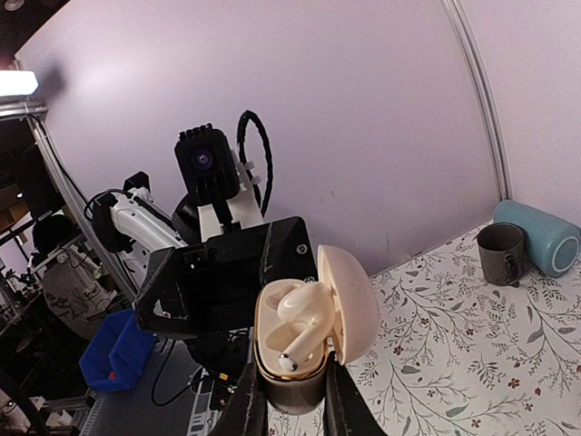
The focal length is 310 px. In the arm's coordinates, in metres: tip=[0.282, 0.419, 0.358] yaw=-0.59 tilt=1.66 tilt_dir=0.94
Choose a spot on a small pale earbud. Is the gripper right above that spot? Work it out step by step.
Small pale earbud: pixel (307, 306)
Where the gripper would land: (295, 375)
Gap right in the image ≈ 0.013 m
Gap up in the image ≈ 0.005 m
Image right, in the arm's axes = (cos(yaw), sin(yaw)) = (cos(-0.59), sin(-0.59)) = (0.831, -0.556)
Image up, in the arm's axes = (-sin(yaw), cos(yaw)) = (0.556, 0.831)
Move = gap right * image right + gap up * image up = 0.013 * (0.831, -0.556) + 0.005 * (0.556, 0.831) = (0.014, -0.003) m
Target = tip + move = (0.282, 0.419) + (0.014, -0.003) = (0.296, 0.416) m
Distance to move = sqrt(0.014^2 + (-0.003)^2) = 0.014 m
Lined up (within 0.02 m)? 0.014 < 0.02, so yes
